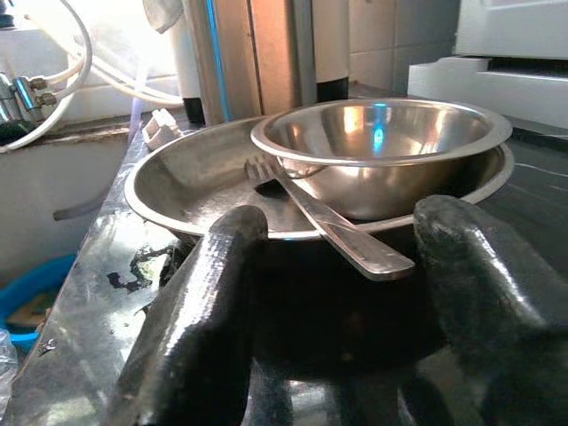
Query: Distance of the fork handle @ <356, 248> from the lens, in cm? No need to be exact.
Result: The camera is 10 cm from the fork handle @ <356, 248>.
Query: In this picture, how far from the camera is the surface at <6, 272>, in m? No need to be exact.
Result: About 0.50 m from the camera.
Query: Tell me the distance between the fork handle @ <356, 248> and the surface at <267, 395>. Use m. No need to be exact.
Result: I get 0.05 m.
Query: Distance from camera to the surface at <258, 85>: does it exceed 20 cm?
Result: yes
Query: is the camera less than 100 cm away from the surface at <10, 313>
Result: yes
